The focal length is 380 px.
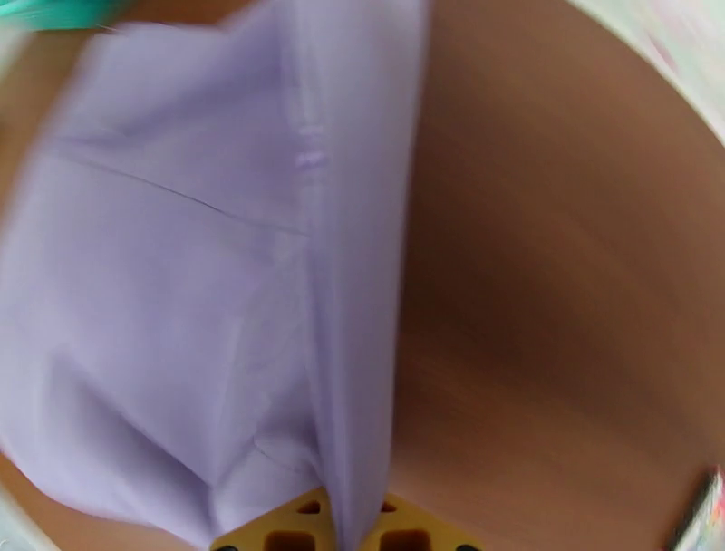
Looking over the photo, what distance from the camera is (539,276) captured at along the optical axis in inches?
8.20

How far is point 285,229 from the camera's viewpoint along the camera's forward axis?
0.20 metres

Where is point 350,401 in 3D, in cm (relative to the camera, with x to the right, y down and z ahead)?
(0.0, 5.1, 19.2)

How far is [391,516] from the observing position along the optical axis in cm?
7.3

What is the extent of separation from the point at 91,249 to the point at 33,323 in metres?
0.07

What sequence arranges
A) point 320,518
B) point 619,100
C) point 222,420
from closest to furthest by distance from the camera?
point 320,518 < point 222,420 < point 619,100

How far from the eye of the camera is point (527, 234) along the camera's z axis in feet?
0.69

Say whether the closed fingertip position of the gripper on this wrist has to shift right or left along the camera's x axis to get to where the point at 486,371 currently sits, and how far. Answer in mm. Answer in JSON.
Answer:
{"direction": "right", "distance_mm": 74}

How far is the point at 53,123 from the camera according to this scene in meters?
0.21

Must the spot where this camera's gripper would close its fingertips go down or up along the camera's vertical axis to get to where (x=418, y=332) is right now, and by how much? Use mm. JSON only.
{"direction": "up", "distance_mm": 33}

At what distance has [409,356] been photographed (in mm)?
203

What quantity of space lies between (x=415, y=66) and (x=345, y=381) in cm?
20.9

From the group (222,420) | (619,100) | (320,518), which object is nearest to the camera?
(320,518)

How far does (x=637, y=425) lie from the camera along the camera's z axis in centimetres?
20.1

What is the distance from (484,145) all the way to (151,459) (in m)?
0.28

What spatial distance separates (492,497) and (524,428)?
0.155 feet

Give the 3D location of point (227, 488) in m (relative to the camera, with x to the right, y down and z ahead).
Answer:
(-0.070, 0.106, 0.190)

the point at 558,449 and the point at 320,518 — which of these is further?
the point at 558,449

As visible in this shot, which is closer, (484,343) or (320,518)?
(320,518)

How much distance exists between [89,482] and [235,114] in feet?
0.87

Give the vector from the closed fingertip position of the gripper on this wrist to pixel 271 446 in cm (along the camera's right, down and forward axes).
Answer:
(-4.4, 2.8, 10.2)

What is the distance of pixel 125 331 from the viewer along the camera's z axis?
0.20 m

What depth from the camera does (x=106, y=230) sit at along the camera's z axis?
0.670 ft

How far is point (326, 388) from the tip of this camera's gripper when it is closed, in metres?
0.10

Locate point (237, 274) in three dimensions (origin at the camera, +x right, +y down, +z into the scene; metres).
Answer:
(-0.061, -0.015, 0.203)

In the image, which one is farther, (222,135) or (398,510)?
(222,135)

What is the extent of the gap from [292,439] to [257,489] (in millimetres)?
37
